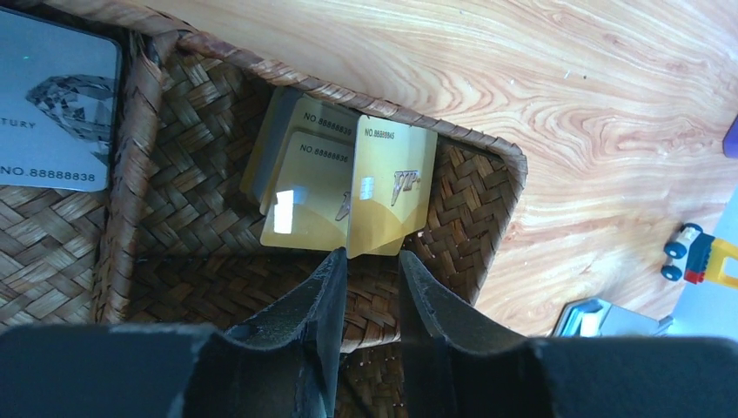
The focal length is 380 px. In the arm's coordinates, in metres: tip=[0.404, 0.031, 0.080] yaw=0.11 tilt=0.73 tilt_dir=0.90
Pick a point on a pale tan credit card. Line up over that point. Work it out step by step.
Pale tan credit card: at (305, 224)
Spot straight below the gripper: (325, 218)
Gap right in the picture ≈ -0.010 m
Gap up in the picture ≈ 0.000 m
Picture right, in the arm's axes = (cos(yaw), sin(yaw)) = (cos(0.11), sin(0.11)) = (0.994, 0.110)
Picture up, in the arm's axes = (-sin(yaw), cos(yaw)) = (-0.110, 0.994)
Move = gap right · picture right + gap up · picture up = -0.010 · (0.994, 0.110) + 0.000 · (-0.110, 0.994) = (-0.010, -0.001) m
Target = tip + move = (0.404, 0.031) + (-0.010, -0.001) = (0.394, 0.030) m
Length of the move = √((-0.010)² + (-0.001)²) = 0.010 m
Lined up already (within 0.02 m)? 0.010 < 0.02, so yes
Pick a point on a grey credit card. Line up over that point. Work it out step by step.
Grey credit card: at (60, 63)
Spot straight below the gripper: (325, 218)
Gap right in the picture ≈ -0.087 m
Gap up in the picture ≈ 0.071 m
Picture right, in the arm's axes = (cos(yaw), sin(yaw)) = (cos(0.11), sin(0.11)) = (0.994, 0.110)
Picture up, in the arm's axes = (-sin(yaw), cos(yaw)) = (-0.110, 0.994)
Move = gap right · picture right + gap up · picture up = -0.087 · (0.994, 0.110) + 0.071 · (-0.110, 0.994) = (-0.094, 0.061) m
Target = tip + move = (0.404, 0.031) + (-0.094, 0.061) = (0.310, 0.092) m
Length of the move = √((-0.094)² + 0.061²) = 0.112 m
Lined up already (within 0.02 m)? 0.112 ≥ 0.02, so no
